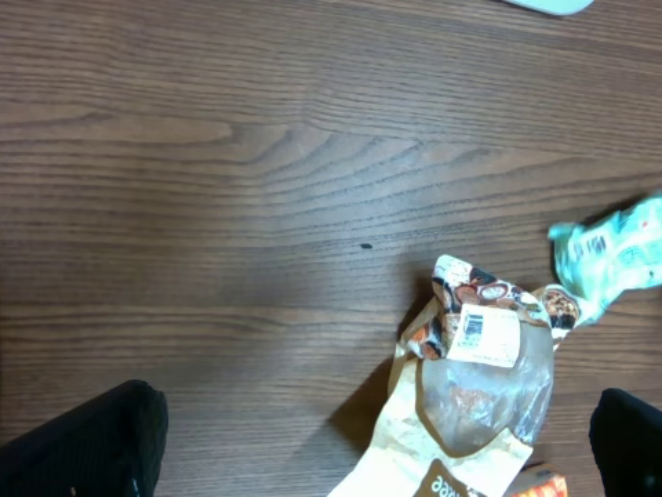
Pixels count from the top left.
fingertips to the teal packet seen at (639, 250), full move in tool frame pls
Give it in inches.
right: 7.9 / down: 3.0 / forward: 9.2

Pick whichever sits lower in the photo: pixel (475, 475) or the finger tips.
pixel (475, 475)

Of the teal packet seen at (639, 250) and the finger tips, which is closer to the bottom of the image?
the finger tips

